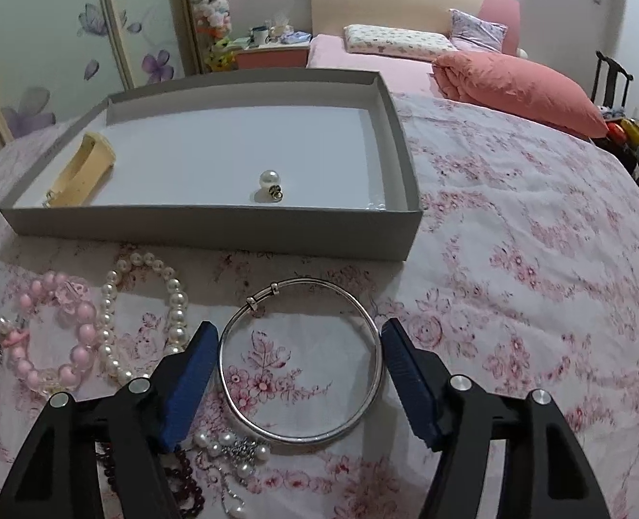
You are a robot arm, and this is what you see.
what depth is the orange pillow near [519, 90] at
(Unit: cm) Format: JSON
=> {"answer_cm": 72.3}
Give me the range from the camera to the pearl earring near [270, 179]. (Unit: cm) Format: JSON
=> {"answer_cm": 17.3}
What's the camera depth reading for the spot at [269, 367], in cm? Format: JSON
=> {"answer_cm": 11.8}
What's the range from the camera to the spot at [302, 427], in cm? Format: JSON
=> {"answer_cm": 10.3}
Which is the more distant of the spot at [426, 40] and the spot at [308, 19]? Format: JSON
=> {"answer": "spot at [308, 19]"}
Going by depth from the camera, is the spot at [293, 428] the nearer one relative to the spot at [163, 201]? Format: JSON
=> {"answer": true}
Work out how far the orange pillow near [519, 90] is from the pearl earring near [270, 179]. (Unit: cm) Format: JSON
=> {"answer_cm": 104.5}
